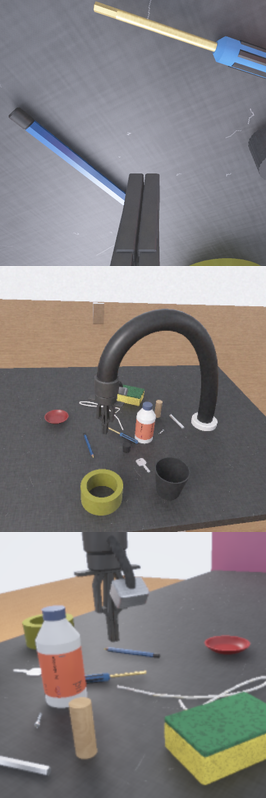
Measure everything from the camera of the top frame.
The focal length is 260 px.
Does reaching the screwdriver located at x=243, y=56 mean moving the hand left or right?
right
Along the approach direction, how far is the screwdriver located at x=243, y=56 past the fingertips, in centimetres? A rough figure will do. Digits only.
3
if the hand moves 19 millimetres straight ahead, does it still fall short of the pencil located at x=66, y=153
yes
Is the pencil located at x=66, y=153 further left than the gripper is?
yes
